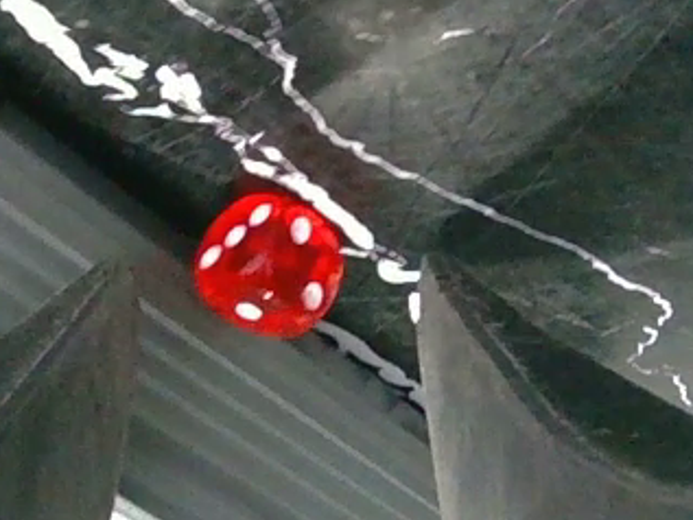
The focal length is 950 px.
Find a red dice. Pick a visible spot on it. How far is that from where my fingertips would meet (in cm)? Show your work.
Where the fingertips would meet: at (275, 271), depth ≈ 14.9 cm
Red dice: at (269, 261), depth ≈ 15.3 cm
Forward = object depth − fingertip depth = 15.3 − 14.9 = 0.4 cm
Right of the fingertips ≈ -0.1 cm
Down from the fingertips ≈ -0.1 cm
Total distance = √(forward² + right² + down²) = √(0.4² + (-0.1)² + (-0.1)²) = 0.4 cm
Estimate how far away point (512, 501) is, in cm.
8.6
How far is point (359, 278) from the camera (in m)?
0.169
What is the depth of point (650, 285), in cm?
13.7
